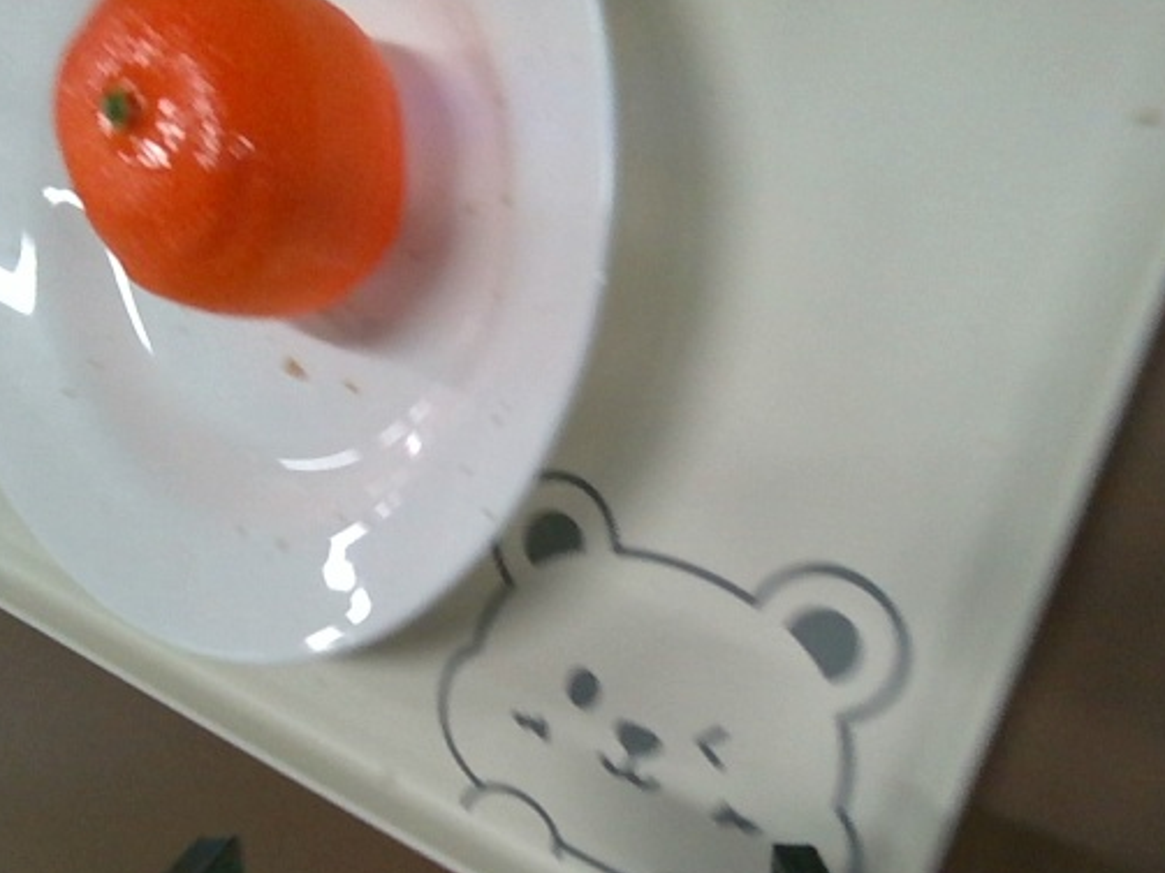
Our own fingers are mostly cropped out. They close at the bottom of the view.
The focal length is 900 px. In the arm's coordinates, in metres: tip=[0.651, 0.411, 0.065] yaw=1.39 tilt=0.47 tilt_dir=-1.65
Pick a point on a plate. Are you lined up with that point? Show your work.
Plate: pixel (269, 422)
Spot straight below the gripper: (639, 748)
Gap right in the image ≈ -0.103 m
Gap up in the image ≈ 0.079 m
Image right, in the arm's axes = (cos(yaw), sin(yaw)) = (cos(1.39), sin(1.39)) = (0.180, 0.984)
Image up, in the arm's axes = (-sin(yaw), cos(yaw)) = (-0.984, 0.180)
Move = gap right · image right + gap up · image up = -0.103 · (0.180, 0.984) + 0.079 · (-0.984, 0.180) = (-0.096, -0.087) m
New position = tip + move = (0.651, 0.411) + (-0.096, -0.087) = (0.555, 0.324) m
Distance to move = √((-0.096)² + (-0.087)²) = 0.130 m
Lined up (within 0.02 m)? 0.130 ≥ 0.02, so no
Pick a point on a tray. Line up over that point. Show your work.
Tray: pixel (913, 373)
Spot straight below the gripper: (639, 748)
Gap right in the image ≈ 0.059 m
Gap up in the image ≈ 0.089 m
Image right, in the arm's axes = (cos(yaw), sin(yaw)) = (cos(1.39), sin(1.39)) = (0.180, 0.984)
Image up, in the arm's axes = (-sin(yaw), cos(yaw)) = (-0.984, 0.180)
Move = gap right · image right + gap up · image up = 0.059 · (0.180, 0.984) + 0.089 · (-0.984, 0.180) = (-0.077, 0.074) m
New position = tip + move = (0.651, 0.411) + (-0.077, 0.074) = (0.574, 0.485) m
Distance to move = √((-0.077)² + 0.074²) = 0.107 m
Lined up before the move (within 0.02 m)? 0.107 ≥ 0.02, so no
